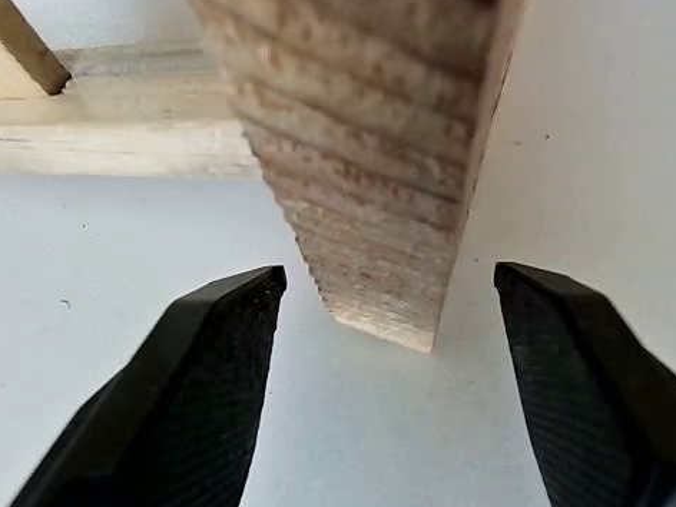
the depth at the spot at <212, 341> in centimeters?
6.9 centimetres
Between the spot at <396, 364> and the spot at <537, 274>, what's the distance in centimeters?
4.1 centimetres
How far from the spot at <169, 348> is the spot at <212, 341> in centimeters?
0.6 centimetres
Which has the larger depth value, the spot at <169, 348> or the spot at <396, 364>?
the spot at <396, 364>
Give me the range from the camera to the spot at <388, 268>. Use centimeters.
7.5 centimetres
